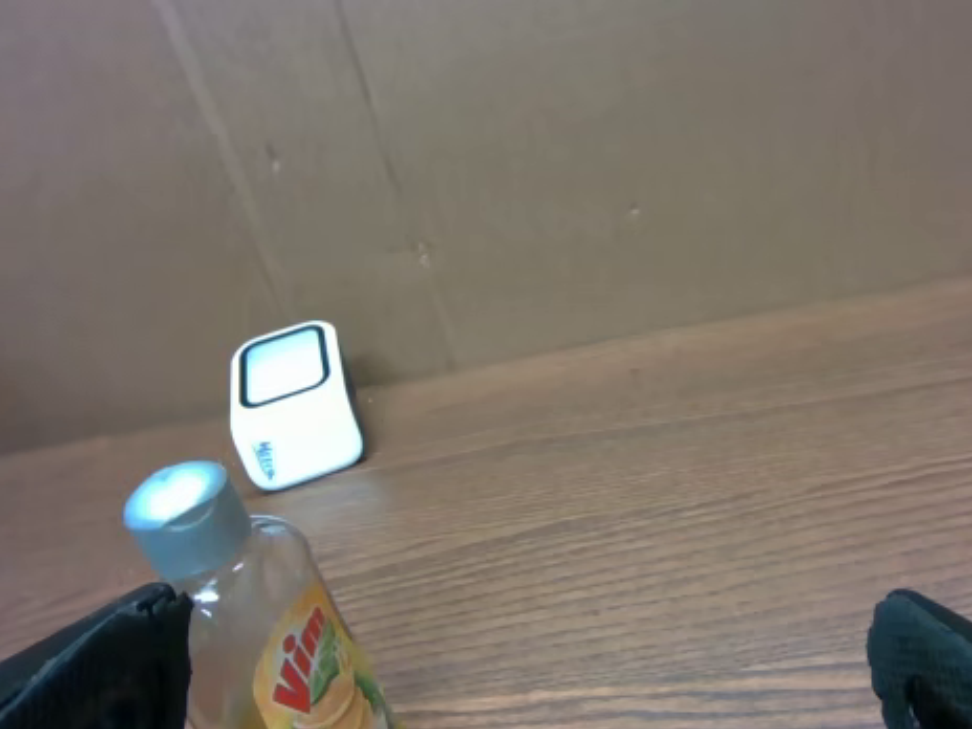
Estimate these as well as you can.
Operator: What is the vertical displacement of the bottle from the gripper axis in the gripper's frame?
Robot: Down: 115 mm.
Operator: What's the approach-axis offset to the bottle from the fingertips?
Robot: 86 mm.
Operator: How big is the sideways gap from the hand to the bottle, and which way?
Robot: Left: 86 mm.
